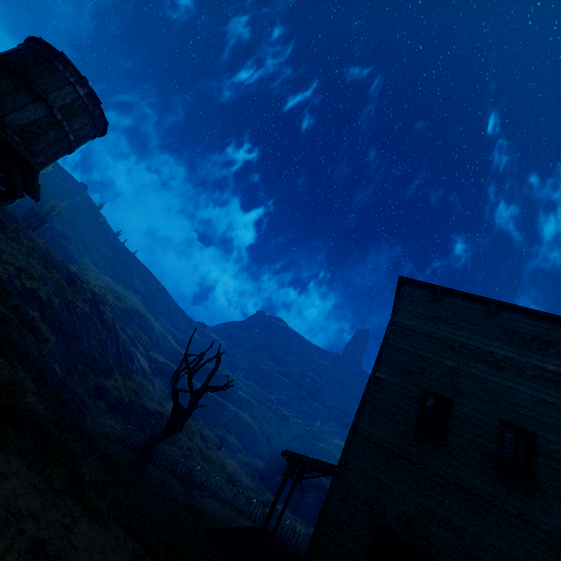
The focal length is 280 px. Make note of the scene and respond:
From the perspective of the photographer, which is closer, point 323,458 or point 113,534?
point 113,534

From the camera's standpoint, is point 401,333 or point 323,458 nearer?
point 401,333

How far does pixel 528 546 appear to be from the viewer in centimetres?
641

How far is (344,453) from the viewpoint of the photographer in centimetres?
819

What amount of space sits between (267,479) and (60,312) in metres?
31.1

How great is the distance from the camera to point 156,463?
14.9 m

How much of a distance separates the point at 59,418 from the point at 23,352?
2357mm

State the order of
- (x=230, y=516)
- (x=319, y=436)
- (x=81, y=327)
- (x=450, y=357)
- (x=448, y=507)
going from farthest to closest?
(x=319, y=436) → (x=81, y=327) → (x=230, y=516) → (x=450, y=357) → (x=448, y=507)

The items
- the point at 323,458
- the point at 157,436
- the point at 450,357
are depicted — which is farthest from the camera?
the point at 323,458

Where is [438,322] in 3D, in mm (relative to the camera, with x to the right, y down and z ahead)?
(5689, 1497, 10086)

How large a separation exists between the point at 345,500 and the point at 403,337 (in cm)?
529

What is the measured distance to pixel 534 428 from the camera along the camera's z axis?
770cm

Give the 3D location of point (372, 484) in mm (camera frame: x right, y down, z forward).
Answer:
(2524, 5563, 7656)

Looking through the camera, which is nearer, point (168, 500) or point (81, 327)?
point (168, 500)

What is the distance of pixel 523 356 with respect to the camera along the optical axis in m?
8.85

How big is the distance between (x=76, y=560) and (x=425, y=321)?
10577 mm

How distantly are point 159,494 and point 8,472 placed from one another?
29.1ft

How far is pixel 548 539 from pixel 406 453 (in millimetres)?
3148

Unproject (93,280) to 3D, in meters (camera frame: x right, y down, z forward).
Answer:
(-31.75, -0.07, 47.59)

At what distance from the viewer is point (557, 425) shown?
25.0 feet

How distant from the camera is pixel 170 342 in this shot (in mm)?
62656

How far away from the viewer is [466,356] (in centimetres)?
918

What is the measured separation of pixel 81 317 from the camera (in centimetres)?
2191
